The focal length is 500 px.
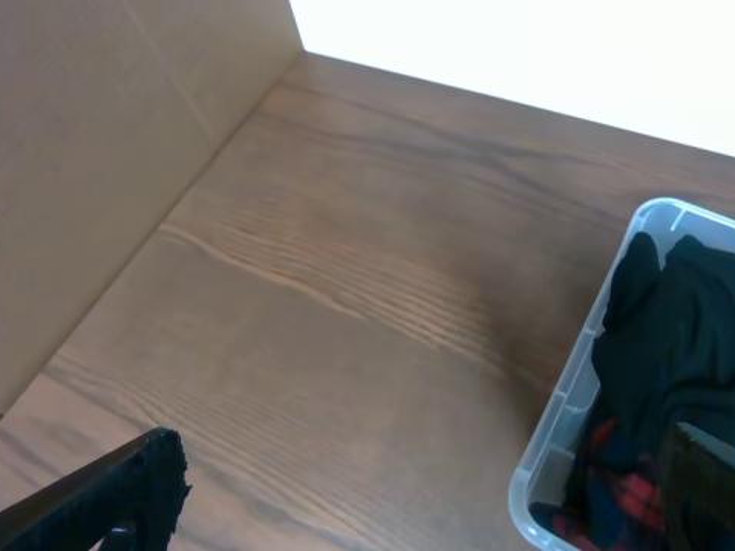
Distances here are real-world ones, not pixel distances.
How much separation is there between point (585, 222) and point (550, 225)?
0.038 meters

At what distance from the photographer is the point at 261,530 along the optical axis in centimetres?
43.5

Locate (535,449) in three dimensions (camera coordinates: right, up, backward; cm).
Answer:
(10.7, -11.1, -30.7)

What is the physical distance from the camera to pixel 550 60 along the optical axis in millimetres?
563

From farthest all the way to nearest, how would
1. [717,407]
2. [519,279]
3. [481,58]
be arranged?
[481,58] → [519,279] → [717,407]

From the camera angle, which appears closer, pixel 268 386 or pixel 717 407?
pixel 717 407

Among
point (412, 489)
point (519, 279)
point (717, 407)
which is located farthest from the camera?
point (519, 279)

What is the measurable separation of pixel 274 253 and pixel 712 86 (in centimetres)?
50.5

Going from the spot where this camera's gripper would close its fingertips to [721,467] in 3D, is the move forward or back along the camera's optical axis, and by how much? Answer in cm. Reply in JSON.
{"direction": "back", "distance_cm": 2.4}

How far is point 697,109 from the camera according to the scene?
51.8 cm

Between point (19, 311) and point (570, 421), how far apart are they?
0.514 meters

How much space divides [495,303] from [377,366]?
0.443 ft

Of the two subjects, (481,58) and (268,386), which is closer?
(268,386)

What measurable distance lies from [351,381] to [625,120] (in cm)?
44.5

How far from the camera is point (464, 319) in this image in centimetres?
49.7

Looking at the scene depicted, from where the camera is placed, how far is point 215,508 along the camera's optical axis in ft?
1.478

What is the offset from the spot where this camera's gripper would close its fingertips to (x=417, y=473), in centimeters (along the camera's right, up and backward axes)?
(3.7, -14.0, -33.9)

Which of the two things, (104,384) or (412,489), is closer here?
(412,489)

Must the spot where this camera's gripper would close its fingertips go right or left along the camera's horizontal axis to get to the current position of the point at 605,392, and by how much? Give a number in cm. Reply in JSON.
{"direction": "right", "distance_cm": 15.6}

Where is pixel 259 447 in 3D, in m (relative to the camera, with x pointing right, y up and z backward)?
(-0.099, -0.160, -0.470)

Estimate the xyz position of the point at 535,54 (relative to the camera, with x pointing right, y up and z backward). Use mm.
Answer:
(197, 260, -568)

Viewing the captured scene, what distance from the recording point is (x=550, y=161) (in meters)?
0.576

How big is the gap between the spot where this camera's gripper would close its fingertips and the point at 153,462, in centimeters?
4.5

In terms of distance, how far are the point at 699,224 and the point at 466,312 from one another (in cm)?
22.2

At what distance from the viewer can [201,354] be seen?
1.734 ft

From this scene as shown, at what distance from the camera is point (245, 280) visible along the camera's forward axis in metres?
0.564

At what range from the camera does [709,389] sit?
295mm
